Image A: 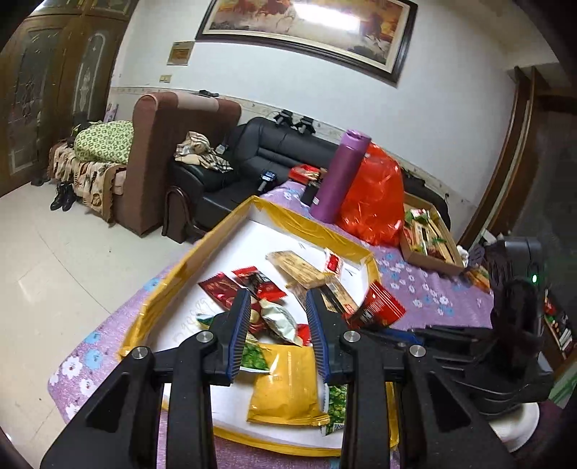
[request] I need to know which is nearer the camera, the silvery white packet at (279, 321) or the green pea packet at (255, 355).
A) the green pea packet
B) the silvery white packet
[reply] A
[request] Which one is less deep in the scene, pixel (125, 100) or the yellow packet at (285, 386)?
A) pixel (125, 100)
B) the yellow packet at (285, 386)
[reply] B
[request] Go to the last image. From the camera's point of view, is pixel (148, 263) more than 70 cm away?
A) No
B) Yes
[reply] B
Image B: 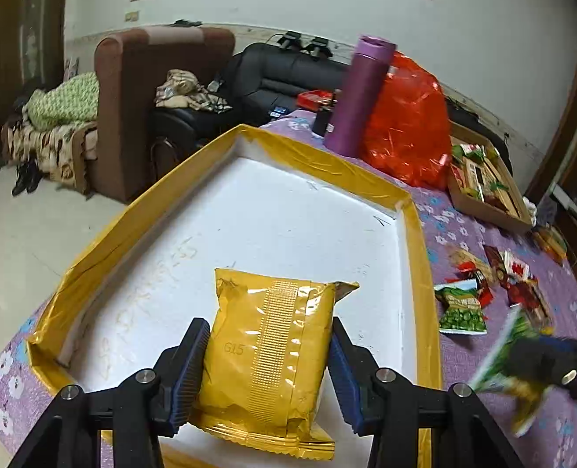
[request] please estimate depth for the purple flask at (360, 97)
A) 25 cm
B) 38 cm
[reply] B
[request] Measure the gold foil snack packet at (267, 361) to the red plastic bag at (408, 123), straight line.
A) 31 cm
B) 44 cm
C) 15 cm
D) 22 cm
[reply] B
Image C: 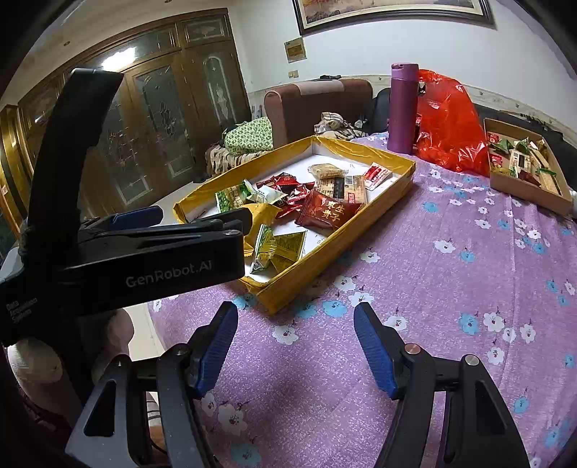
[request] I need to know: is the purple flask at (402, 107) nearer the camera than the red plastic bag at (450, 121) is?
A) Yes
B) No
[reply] B
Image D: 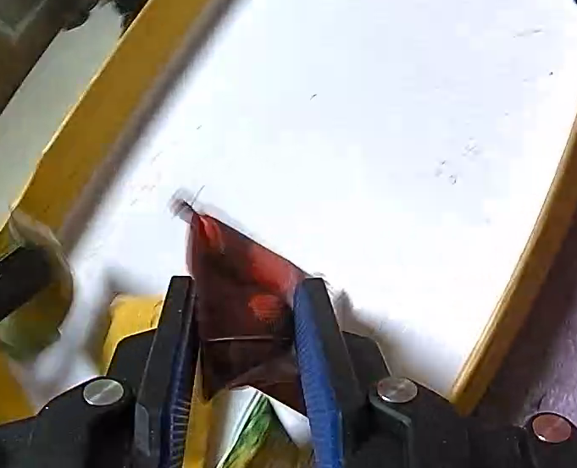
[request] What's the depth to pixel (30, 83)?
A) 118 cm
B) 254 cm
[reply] B
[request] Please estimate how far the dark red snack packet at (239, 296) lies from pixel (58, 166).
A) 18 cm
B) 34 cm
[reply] A
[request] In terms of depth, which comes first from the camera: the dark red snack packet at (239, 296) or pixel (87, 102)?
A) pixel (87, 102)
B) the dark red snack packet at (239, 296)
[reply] B
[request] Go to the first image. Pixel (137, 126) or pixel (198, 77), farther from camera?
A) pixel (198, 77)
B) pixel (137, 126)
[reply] A
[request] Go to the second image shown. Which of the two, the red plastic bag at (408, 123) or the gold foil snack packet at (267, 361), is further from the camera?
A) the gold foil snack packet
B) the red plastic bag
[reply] B
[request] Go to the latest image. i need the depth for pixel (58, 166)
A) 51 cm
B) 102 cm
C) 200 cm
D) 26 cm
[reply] D
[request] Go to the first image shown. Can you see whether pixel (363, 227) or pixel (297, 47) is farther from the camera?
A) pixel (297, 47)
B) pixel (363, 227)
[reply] A
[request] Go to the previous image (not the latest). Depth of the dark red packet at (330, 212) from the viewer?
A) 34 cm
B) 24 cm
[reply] B
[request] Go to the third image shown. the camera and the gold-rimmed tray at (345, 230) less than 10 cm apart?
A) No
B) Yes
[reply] A
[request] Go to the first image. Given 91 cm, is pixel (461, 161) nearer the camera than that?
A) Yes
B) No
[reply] B
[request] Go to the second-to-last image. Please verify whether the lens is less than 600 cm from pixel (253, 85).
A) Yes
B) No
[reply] A
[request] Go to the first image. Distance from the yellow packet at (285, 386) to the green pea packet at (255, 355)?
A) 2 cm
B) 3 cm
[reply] B
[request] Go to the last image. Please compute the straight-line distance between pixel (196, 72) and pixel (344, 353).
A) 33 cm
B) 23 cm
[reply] B
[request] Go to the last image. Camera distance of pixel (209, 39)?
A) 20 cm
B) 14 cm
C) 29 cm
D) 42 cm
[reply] C
